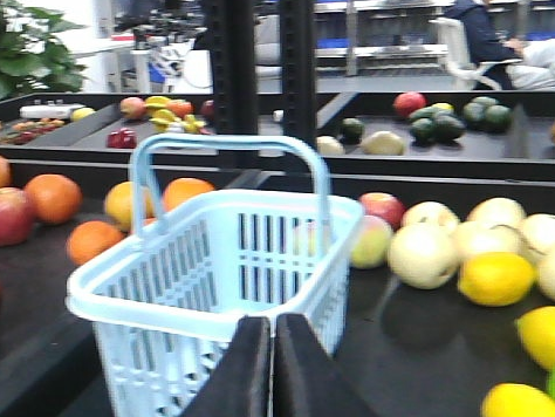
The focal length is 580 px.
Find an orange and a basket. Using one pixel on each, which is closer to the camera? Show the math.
Orange: at (55, 196), depth: about 99.9 cm
Basket: at (272, 257), depth: about 66.1 cm
Depths: 66.1 < 99.9
Closer to the camera: basket
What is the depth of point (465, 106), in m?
1.549
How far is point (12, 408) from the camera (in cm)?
46.0
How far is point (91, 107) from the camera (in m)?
2.015
